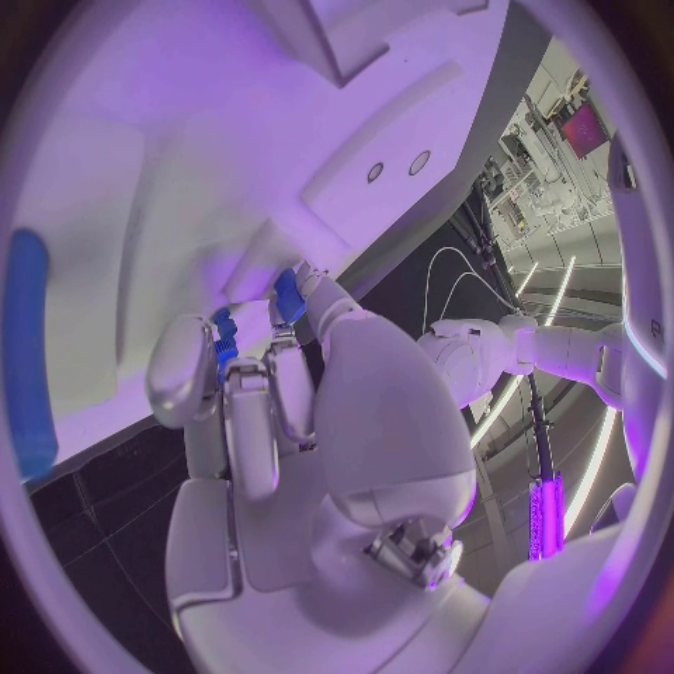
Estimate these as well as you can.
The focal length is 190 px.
Q: distance between point (441, 263) and point (315, 259), in cm? Answer in JSON.
A: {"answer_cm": 68.4}
Q: Find the depth of point (245, 288). [cm] Answer in JSON.
A: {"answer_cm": 11.2}
Q: So how far is point (245, 288) from point (364, 150), in cm? Answer in JSON.
A: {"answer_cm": 9.5}
Q: what is distance of point (441, 263) to the camera
[cm] Answer in JSON.
A: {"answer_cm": 64.2}
